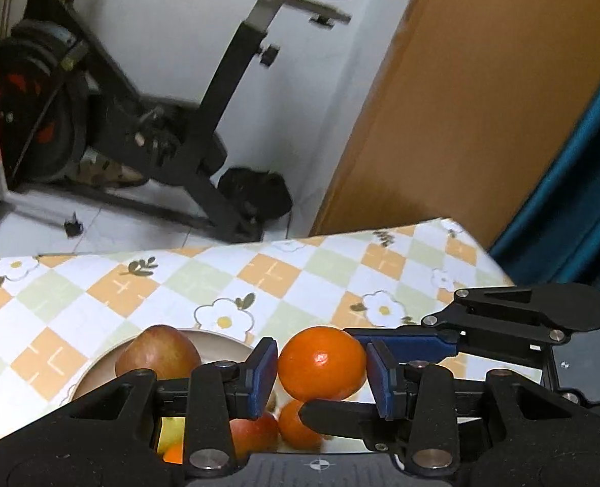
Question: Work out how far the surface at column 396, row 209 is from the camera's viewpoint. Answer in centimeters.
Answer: Close to 60.4cm.

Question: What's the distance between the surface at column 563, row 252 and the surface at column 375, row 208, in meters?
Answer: I get 0.357m.

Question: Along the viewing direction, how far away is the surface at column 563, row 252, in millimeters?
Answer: It's about 559mm away.

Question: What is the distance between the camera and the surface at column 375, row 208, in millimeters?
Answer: Approximately 607mm.

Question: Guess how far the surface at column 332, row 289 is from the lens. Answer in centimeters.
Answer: 41.5cm or so.

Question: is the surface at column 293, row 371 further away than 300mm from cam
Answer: no

